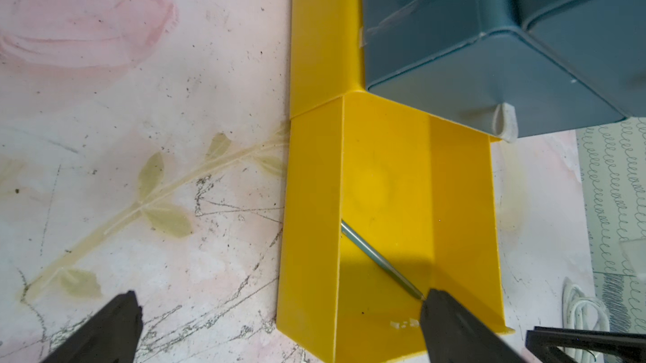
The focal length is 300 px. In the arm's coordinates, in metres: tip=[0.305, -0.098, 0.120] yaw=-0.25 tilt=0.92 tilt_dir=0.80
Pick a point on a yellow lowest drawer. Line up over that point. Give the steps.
Yellow lowest drawer: at (391, 170)
Spot straight below the gripper: (187, 277)
Error right in the picture: about 0.182 m
Error up in the picture: about 0.078 m
Picture right, in the arm's axes = (cos(yaw), sin(yaw)) = (cos(-0.25), sin(-0.25)) = (0.969, -0.247)
Picture up, in the arm's axes = (-sin(yaw), cos(yaw)) = (0.247, 0.969)
Move = error right * picture right + error up * picture up = 0.182 * (0.969, -0.247) + 0.078 * (0.247, 0.969) = (0.196, 0.031) m
New position = tip + move = (0.305, -0.098) + (0.196, 0.031) = (0.501, -0.067) m
Length of the move = sqrt(0.196^2 + 0.031^2) = 0.198 m
Lined up already (within 0.02 m)? 0.198 >= 0.02, so no
